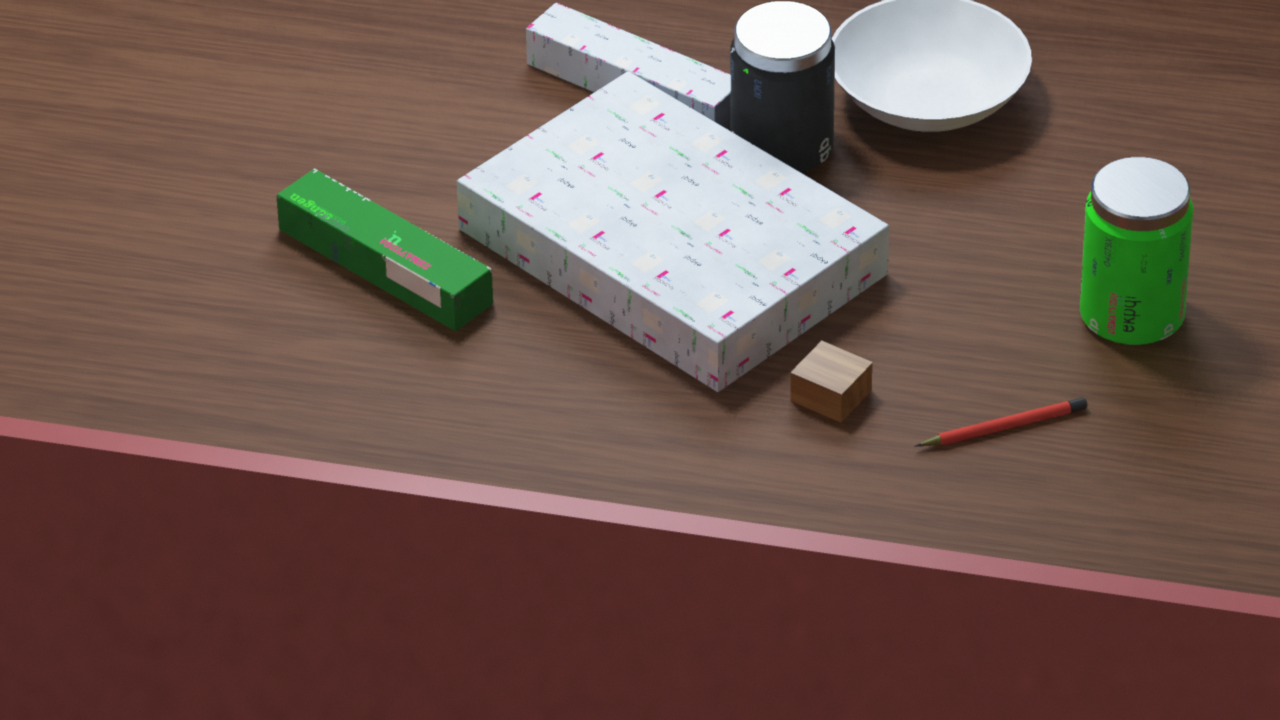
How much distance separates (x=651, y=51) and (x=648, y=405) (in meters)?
0.39

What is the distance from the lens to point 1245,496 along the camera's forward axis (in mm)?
3677

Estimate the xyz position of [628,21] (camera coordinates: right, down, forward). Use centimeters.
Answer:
(-1.0, -28.3, 412.6)

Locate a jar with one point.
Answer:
[784, 83]

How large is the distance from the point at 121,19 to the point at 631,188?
0.52m

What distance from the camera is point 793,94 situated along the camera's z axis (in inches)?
153.90

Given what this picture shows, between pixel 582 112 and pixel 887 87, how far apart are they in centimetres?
26.8

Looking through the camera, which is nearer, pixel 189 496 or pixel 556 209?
pixel 189 496

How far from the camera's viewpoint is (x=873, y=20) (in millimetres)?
4065

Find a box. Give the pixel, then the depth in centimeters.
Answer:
(385,249), 384.8 centimeters

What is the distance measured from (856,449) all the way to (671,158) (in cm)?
32.4

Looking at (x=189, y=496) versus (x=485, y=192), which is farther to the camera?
(x=485, y=192)

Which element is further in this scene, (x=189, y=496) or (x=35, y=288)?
(x=35, y=288)

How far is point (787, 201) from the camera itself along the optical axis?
3864mm

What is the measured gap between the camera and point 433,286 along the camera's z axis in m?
3.82

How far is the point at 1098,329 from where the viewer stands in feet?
12.48

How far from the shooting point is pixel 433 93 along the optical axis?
4.06 m

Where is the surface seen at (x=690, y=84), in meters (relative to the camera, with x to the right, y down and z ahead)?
(0.041, -0.223, 3.999)

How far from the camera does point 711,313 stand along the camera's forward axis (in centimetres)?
376.4
